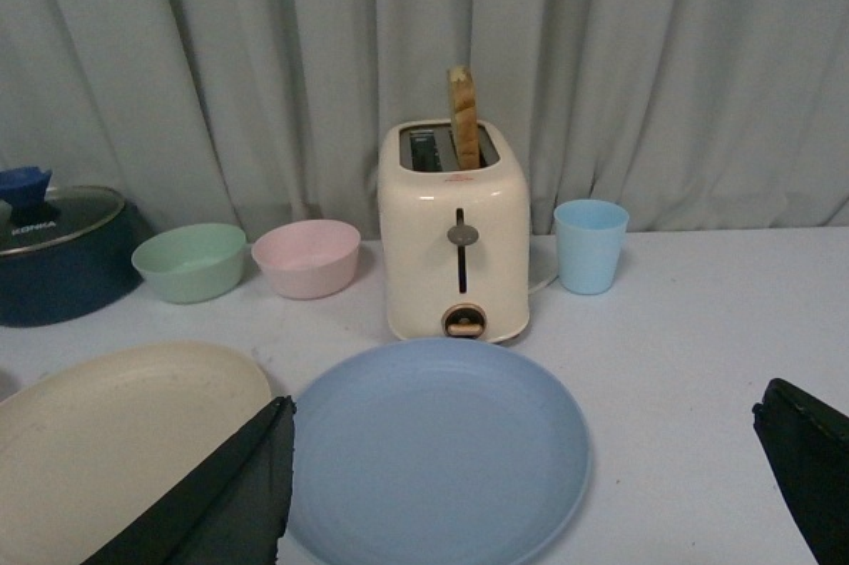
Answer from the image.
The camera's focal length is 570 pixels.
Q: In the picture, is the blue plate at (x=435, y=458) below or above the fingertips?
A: In the picture, the blue plate at (x=435, y=458) is below the fingertips.
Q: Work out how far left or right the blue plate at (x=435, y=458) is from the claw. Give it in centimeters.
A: My estimate is 2.4 centimetres to the left.
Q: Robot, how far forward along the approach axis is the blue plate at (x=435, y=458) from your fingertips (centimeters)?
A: Around 21.7 centimetres forward.
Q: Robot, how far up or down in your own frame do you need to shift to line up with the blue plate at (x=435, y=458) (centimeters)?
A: It's 25.8 centimetres down.
